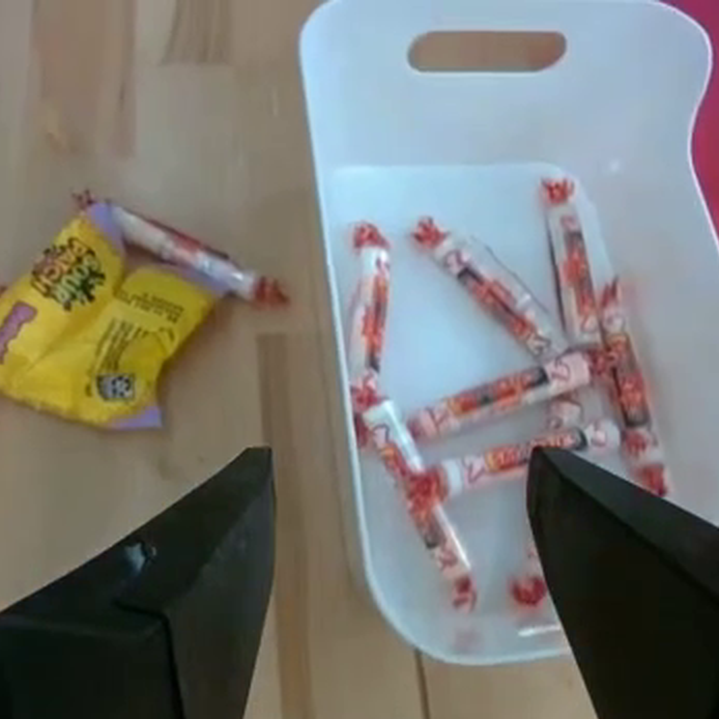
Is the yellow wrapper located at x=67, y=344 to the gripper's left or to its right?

Easy: left.

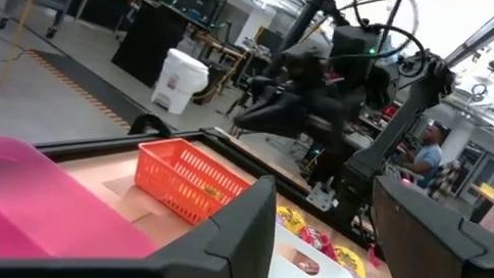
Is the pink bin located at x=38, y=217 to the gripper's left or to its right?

Easy: left.

